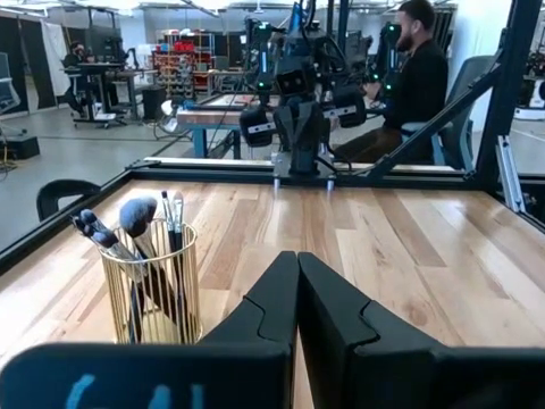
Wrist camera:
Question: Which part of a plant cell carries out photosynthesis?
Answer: The chloroplast

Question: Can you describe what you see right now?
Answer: I see my black gripper over a wooden table with a holder of brushes on it, and behind it a workshop with robot equipment and a seated man.

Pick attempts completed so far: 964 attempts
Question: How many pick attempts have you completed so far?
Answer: 964 attempts

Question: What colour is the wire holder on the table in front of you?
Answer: The wire holder is gold.

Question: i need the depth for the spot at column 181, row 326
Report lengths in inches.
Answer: 12.0in.

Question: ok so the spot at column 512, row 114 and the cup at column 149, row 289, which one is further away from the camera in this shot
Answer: It's the spot at column 512, row 114.

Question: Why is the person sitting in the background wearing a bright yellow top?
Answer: It isn't yellow; the top is dark.

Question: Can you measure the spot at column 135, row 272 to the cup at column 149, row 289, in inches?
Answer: I get 0.7in.

